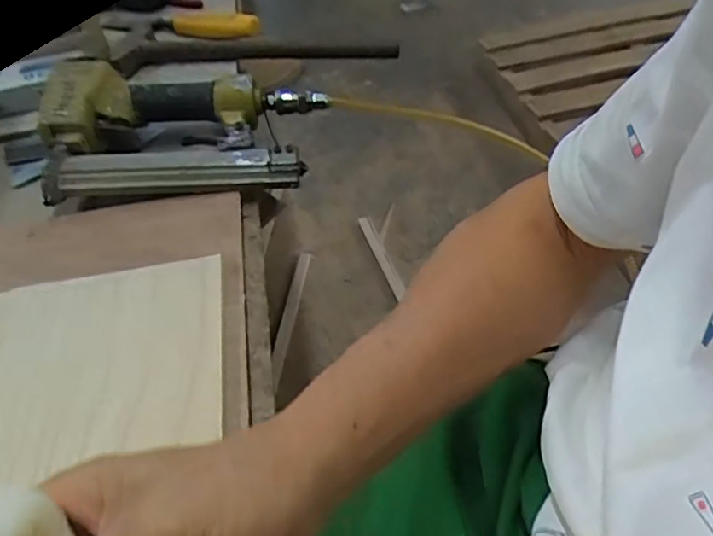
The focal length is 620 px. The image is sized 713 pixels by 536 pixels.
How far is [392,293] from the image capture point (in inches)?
54.76

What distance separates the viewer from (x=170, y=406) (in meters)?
0.38

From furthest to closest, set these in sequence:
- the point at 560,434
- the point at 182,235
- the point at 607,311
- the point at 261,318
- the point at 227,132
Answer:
the point at 227,132
the point at 182,235
the point at 261,318
the point at 607,311
the point at 560,434

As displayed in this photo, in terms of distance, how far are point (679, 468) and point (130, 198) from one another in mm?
453

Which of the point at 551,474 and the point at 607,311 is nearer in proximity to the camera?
the point at 551,474

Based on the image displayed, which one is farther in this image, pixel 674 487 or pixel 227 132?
pixel 227 132

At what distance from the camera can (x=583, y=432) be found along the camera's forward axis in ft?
0.92

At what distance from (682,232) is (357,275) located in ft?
3.86

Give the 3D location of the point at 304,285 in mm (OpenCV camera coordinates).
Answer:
(-119, 40, 1402)

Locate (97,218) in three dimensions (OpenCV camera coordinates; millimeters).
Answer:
(-214, -41, 512)

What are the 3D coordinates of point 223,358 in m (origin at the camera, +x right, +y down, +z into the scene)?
(-0.084, 0.057, 0.389)

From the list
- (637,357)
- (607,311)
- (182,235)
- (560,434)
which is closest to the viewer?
(637,357)

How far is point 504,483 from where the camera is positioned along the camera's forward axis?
0.33 metres

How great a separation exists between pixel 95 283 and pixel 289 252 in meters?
1.02

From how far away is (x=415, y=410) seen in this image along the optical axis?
0.27m

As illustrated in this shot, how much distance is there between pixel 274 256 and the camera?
1.44 meters

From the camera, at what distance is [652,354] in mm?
243

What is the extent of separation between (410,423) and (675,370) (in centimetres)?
10.9

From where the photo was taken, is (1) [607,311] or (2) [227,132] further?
(2) [227,132]

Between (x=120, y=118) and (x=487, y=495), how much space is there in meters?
0.46

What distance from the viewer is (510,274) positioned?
30.5cm

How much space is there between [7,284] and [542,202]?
1.374 feet

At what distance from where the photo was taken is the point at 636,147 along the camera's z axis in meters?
0.26
